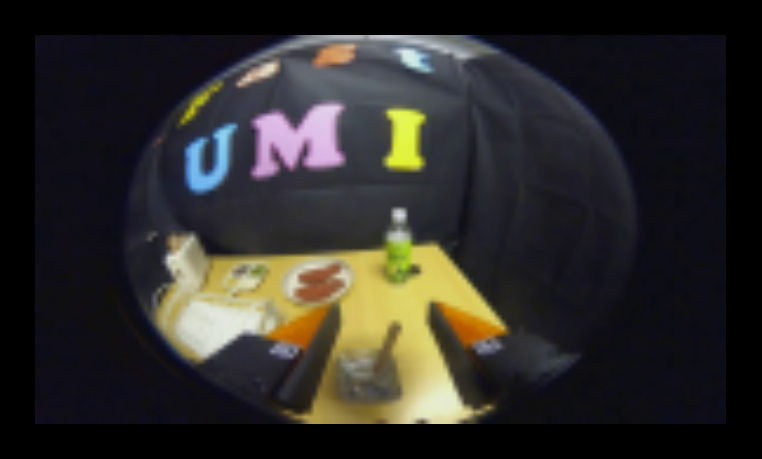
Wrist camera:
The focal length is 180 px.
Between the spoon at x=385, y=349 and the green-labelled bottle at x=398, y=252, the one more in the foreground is the spoon.
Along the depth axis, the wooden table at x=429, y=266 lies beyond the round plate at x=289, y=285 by 91 mm.
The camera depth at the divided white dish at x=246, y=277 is 403 mm.
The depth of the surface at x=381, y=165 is 607 mm.
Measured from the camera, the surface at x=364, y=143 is 551 mm away.
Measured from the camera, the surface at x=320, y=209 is 605 mm away.
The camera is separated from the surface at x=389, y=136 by 564 mm.
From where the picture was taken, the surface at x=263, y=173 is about 485 mm away.
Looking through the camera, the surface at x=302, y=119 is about 441 mm away.
